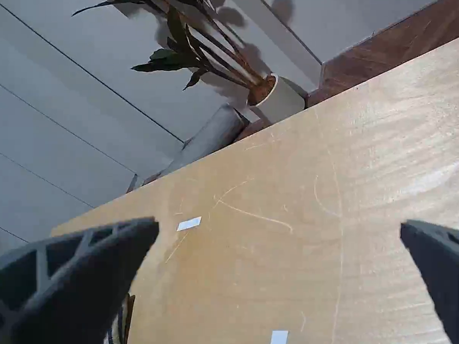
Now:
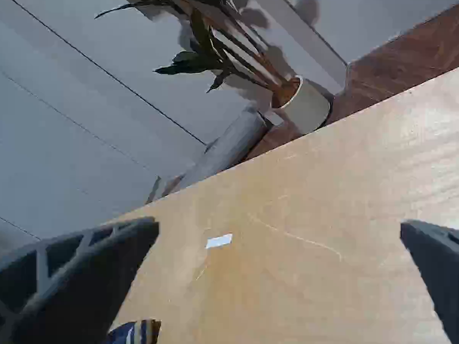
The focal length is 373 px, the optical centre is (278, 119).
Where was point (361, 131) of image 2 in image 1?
[314, 122]
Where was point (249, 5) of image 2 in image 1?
[226, 4]
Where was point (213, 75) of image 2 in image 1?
[189, 73]
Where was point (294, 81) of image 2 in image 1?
[270, 79]
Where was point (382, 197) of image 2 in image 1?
[329, 178]
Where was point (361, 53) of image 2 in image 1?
[335, 53]
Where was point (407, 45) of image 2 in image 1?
[379, 45]
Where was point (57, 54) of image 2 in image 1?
[33, 51]
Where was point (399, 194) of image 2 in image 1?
[342, 175]
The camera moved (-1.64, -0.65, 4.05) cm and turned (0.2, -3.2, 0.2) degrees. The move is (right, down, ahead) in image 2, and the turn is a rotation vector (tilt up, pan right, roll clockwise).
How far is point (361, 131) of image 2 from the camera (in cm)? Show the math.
Match in image 1: (314, 122)
Lens distortion: small
Corrected for the turn = (314, 122) rotated by (-0.2, 3.2, -0.2) degrees = (335, 123)
Shift in x = 335 - 361 = -26 px
Pixels from centre = 335 - 278 = 57 px
Depth = (focal length * move right - pixels from centre * move ahead) / shift = (373 * (-1.64) - 57 * 4.05) / (-26) = (-611.72 - 230.85) / (-26) = -842.57 / (-26) = 32.4 cm
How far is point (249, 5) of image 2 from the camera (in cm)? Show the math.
Match in image 1: (226, 4)
Lens distortion: small
Corrected for the turn = (226, 4) rotated by (-0.2, 3.2, -0.2) degrees = (247, 6)
Shift in x = 247 - 249 = -2 px, too small to triangulate
Depth: about 165.5 cm
